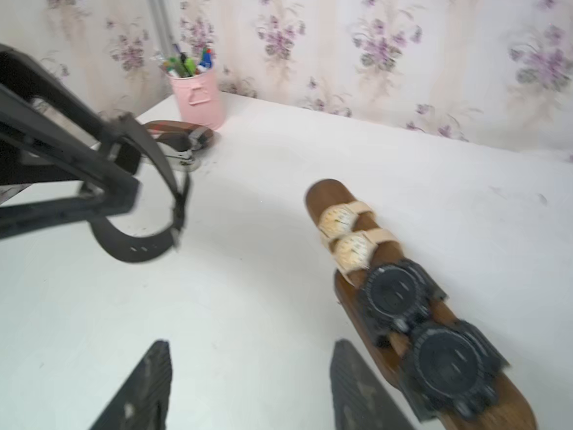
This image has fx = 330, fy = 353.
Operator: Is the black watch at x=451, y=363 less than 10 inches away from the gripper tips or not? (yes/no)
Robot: yes
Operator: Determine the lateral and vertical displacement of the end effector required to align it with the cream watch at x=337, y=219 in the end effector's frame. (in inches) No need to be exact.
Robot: 4 inches to the right, 4 inches down
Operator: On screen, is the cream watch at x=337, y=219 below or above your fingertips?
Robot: above
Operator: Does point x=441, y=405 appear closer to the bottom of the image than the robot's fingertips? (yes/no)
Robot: yes
